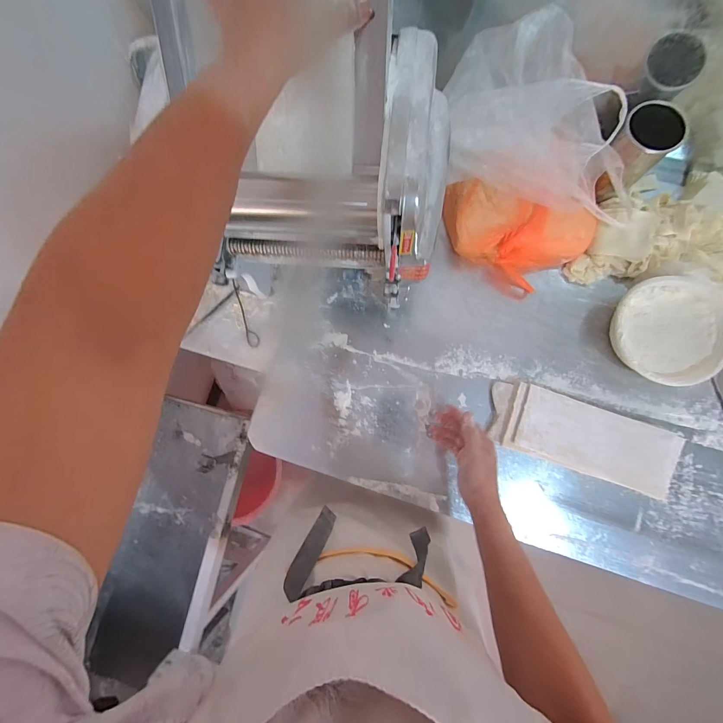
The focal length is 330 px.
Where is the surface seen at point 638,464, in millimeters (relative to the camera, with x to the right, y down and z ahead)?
(495, 183, 595)

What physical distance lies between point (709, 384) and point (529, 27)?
707 millimetres

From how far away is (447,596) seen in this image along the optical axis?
1.528 ft

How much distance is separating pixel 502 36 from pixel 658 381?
0.62 meters

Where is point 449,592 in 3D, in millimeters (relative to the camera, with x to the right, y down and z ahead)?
(126, 329, 475)

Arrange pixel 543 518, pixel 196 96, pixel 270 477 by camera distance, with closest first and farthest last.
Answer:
1. pixel 196 96
2. pixel 543 518
3. pixel 270 477

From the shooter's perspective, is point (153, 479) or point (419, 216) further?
point (153, 479)

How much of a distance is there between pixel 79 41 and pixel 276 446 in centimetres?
75.6

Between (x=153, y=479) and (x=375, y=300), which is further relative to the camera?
(x=153, y=479)

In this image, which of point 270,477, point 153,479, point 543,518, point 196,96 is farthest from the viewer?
point 270,477

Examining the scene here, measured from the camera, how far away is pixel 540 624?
1.297ft

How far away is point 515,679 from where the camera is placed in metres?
0.39

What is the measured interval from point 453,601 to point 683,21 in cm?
106.5

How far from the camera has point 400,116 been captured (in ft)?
1.12

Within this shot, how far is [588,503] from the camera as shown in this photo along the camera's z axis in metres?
0.63

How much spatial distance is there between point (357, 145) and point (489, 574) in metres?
0.58

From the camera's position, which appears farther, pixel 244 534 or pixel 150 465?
pixel 244 534

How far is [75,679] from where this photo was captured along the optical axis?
0.14 m

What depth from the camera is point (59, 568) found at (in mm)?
137

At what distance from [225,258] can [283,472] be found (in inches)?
38.94

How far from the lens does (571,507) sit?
636 millimetres

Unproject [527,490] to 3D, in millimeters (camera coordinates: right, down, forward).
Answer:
(323, 250, 647)

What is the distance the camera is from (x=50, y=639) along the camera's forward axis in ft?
0.43
